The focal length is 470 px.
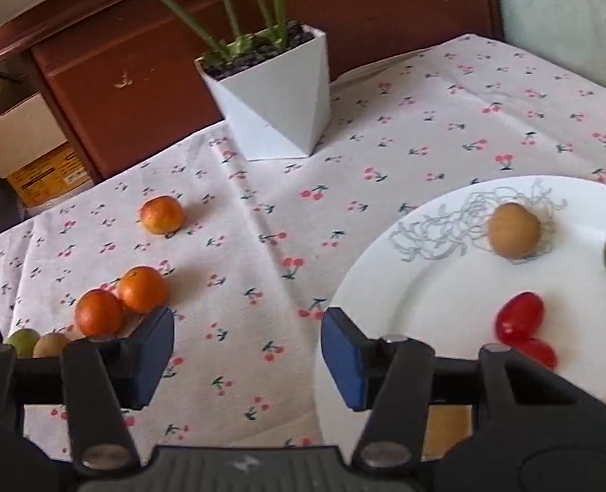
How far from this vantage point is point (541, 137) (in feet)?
0.948

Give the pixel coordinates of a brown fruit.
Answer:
[513, 230]

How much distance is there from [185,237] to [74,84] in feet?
0.572

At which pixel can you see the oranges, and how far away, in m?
(124,300), 0.267 m

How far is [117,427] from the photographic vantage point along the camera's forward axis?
64mm

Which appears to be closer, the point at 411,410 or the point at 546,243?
the point at 411,410

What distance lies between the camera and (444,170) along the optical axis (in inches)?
11.76

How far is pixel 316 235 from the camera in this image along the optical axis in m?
0.290

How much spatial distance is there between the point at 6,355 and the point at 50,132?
49.5 cm

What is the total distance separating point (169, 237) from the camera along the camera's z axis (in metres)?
0.328

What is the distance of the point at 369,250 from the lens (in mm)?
246

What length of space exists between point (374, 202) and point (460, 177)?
0.191ft

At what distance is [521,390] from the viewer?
79 millimetres

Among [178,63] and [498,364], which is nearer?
[498,364]

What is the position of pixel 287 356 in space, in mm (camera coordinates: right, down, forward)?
(-7, 55, 232)

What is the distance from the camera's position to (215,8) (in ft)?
1.154

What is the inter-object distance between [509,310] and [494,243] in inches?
1.71

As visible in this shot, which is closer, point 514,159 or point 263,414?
point 263,414

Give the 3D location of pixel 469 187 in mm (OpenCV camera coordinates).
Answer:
(94, -31, 256)
